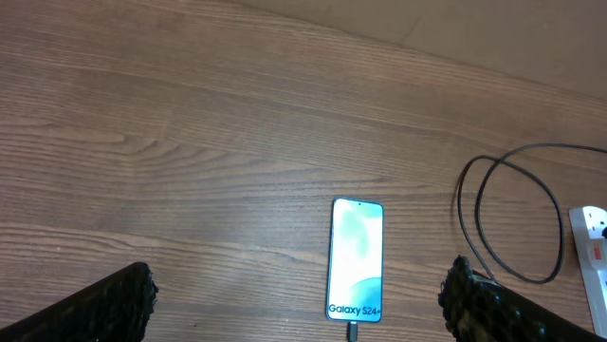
(1) is the phone thinner than 7in across
A) Yes
B) No
Solution: A
(2) What's the span of the phone along its longest direction?
A) 6.2in
B) 16.9in
C) 10.2in
Solution: A
(3) Estimate depth: the phone.
A) 16.0in
B) 29.3in
C) 8.7in
Solution: A
